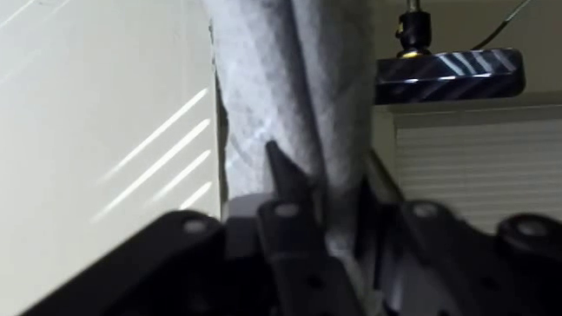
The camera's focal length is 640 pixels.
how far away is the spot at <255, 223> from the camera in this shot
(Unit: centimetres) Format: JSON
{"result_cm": 13.1}

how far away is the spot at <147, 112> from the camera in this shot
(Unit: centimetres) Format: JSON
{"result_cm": 42.2}

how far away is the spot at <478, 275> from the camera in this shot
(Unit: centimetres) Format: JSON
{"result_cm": 10.6}

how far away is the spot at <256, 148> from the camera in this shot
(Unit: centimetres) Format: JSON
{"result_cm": 15.5}

